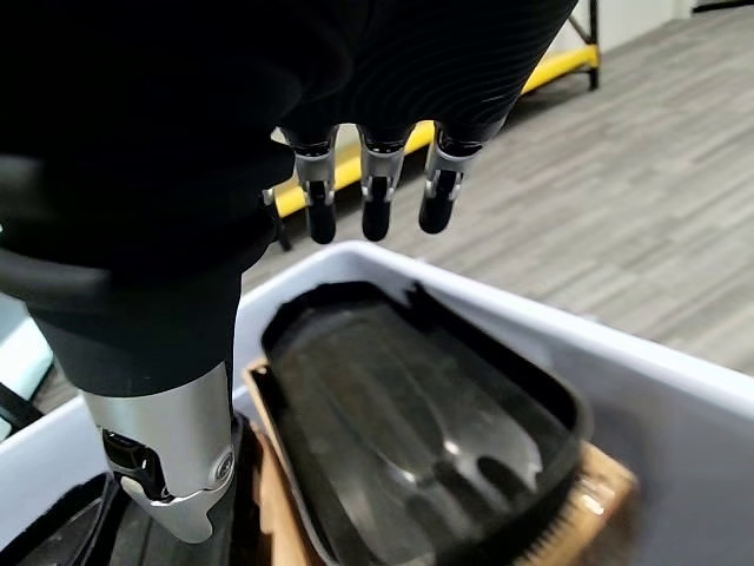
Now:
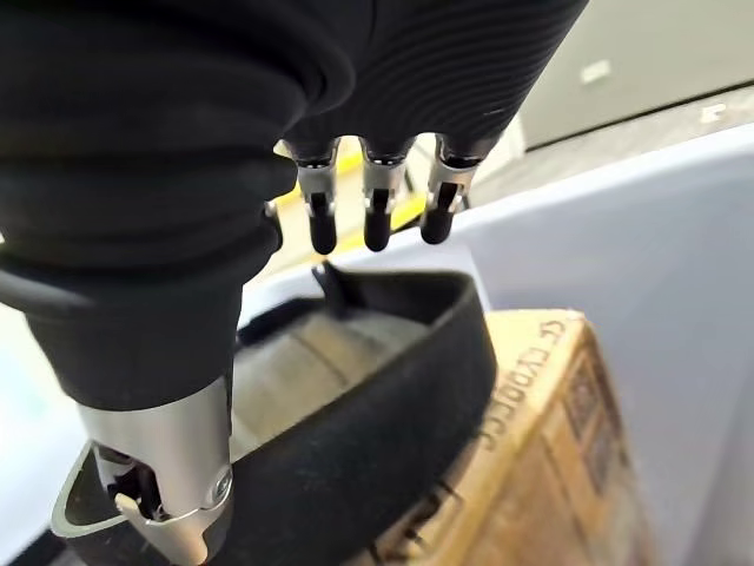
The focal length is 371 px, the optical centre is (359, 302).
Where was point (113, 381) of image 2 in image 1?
on the gripper
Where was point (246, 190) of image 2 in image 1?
on the gripper
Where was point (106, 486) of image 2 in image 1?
on the gripper
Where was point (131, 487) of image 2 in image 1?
on the gripper
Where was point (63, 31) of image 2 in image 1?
on the gripper
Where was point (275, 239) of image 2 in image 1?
on the gripper
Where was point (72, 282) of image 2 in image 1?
on the gripper
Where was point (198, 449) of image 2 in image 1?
on the gripper
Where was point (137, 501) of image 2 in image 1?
on the gripper
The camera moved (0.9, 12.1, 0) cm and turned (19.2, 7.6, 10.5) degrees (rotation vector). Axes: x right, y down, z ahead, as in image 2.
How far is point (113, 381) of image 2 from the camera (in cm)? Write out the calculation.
In image 1: it moves with the camera, so can't triangulate
Depth ~ 6.3 cm
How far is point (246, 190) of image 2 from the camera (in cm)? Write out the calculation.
In image 1: it moves with the camera, so can't triangulate
Depth ~ 5.8 cm
